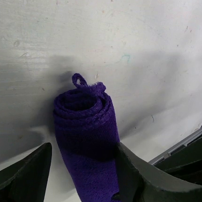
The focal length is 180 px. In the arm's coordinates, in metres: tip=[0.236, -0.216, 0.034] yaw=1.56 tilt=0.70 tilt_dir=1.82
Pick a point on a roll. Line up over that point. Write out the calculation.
Roll: pixel (86, 141)
Where the gripper would land: (83, 144)
Gap right in the image ≈ -0.009 m
Gap up in the image ≈ 0.022 m
Image right, in the arm's axes = (cos(yaw), sin(yaw)) = (cos(1.56), sin(1.56)) = (0.011, 1.000)
Image up, in the arm's axes = (-sin(yaw), cos(yaw)) = (-1.000, 0.011)
Move = gap right × image right + gap up × image up = -0.009 × (0.011, 1.000) + 0.022 × (-1.000, 0.011) = (-0.022, -0.009) m
New position = tip + move = (0.236, -0.216) + (-0.022, -0.009) = (0.214, -0.225) m
Length of the move = √((-0.022)² + (-0.009)²) = 0.024 m
Lined up to begin with (within 0.02 m)? 0.024 ≥ 0.02, so no
